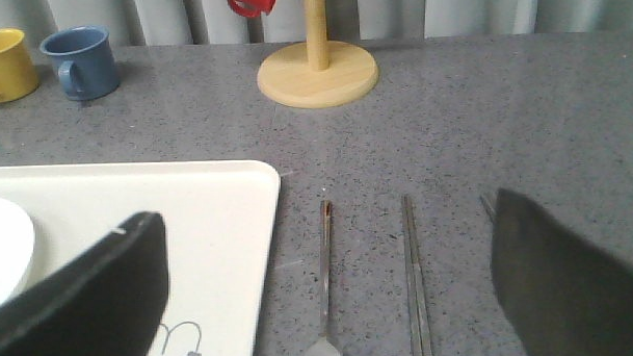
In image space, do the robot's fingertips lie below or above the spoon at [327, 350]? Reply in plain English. The robot's fingertips appear above the spoon at [327, 350] in the 2D image.
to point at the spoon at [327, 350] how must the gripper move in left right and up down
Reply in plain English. Needs 0.1cm to the left and 19.6cm down to point at the spoon at [327, 350].
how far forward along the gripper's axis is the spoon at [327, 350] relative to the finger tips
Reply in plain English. About 16.0cm, forward only.
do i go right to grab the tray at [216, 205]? No
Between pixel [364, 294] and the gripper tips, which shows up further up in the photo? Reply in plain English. In the photo, the gripper tips appear further up.
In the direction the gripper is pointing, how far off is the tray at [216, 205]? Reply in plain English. Approx. 29.2cm.
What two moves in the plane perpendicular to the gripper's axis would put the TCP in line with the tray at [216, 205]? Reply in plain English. The sideways and vertical offset from the gripper's axis to the tray at [216, 205] is 9.9cm to the left and 17.0cm down.
